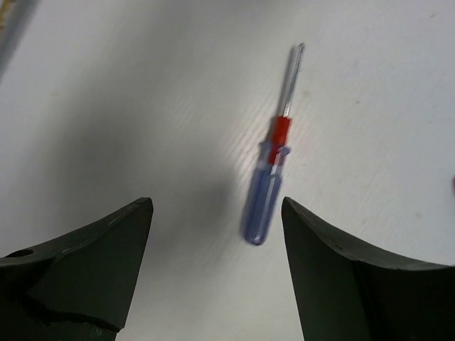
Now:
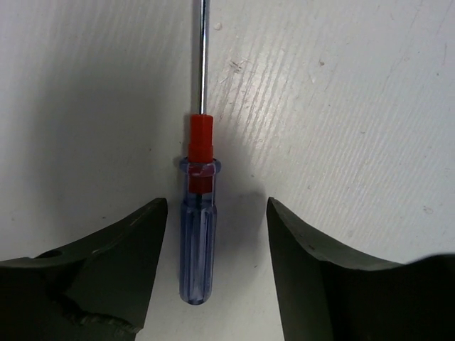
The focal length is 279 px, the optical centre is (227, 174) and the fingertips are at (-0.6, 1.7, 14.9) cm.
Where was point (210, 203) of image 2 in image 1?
[279, 174]
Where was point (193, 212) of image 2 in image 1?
[267, 177]
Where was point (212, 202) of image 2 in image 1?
[280, 173]
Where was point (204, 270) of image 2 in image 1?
[266, 220]
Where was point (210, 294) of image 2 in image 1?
[266, 239]
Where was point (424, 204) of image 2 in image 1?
[417, 210]
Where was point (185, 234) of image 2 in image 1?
[259, 191]
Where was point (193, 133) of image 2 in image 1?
[278, 127]
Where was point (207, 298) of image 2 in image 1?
[263, 243]
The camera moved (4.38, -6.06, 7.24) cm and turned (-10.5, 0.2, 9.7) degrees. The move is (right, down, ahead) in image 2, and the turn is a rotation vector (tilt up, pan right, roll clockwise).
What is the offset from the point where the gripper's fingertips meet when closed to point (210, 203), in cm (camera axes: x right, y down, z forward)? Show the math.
Match in image 1: (279, 174)
Lens distortion: small
With the camera's turn undone = (279, 174) rotated by (10.5, -0.2, -9.7) degrees = (274, 114)
Parallax in y = 114 - 203 = -89 px
Pixels from centre = 114 - 174 = -60 px
Depth = (focal length · move down - pixels from centre · move ahead) / parallax = (279 · (-6.06) - (-60) · 7.24) / (-89) = (-1690.74 - (-434.4)) / (-89) = -1256.34 / (-89) = 14.1 cm
Right of the camera = (x - centre x) · depth / focal length = (210 - 227) · 14.1 / 279 = -0.9 cm
Down from the camera = (y - centre y) · depth / focal length = (203 - 174) · 14.1 / 279 = 1.5 cm
From the fingertips = (right, down, depth) - fingertips = (-0.9, 1.5, 14.1) - (-0.6, 1.7, 14.9) = (-0.3, -0.2, -0.8) cm
Is that point where the fingertips would close? yes
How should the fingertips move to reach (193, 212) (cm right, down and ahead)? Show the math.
Match in image 1: (267, 177)
Lens distortion: small
With the camera's turn undone = (267, 177) rotated by (10.5, -0.2, -9.7) degrees = (262, 119)
Parallax in y = 119 - 212 = -93 px
Pixels from centre = 119 - 174 = -55 px
Depth = (focal length · move down - pixels from centre · move ahead) / parallax = (279 · (-6.06) - (-55) · 7.24) / (-93) = (-1690.74 - (-398.2)) / (-93) = -1292.54 / (-93) = 13.9 cm
Right of the camera = (x - centre x) · depth / focal length = (193 - 227) · 13.9 / 279 = -1.7 cm
Down from the camera = (y - centre y) · depth / focal length = (212 - 174) · 13.9 / 279 = 1.9 cm
From the fingertips = (right, down, depth) - fingertips = (-1.7, 1.9, 13.9) - (-0.6, 1.7, 14.9) = (-1.1, 0.2, -1.0) cm
Is that point where the fingertips would close? yes
